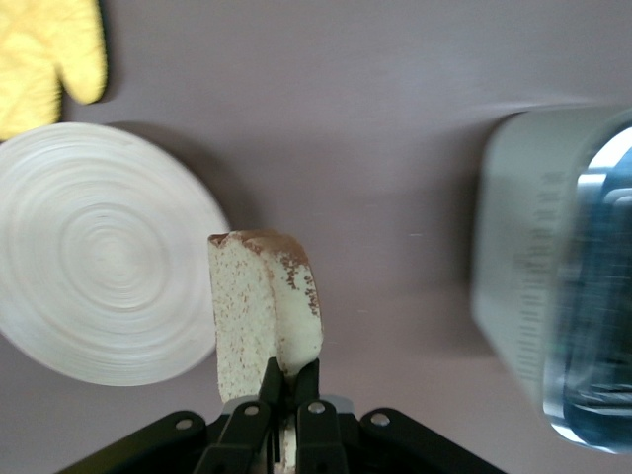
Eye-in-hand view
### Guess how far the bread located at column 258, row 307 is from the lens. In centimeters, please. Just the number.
16

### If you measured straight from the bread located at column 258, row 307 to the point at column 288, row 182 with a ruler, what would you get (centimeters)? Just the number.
27

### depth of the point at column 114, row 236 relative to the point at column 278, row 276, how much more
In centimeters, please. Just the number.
29

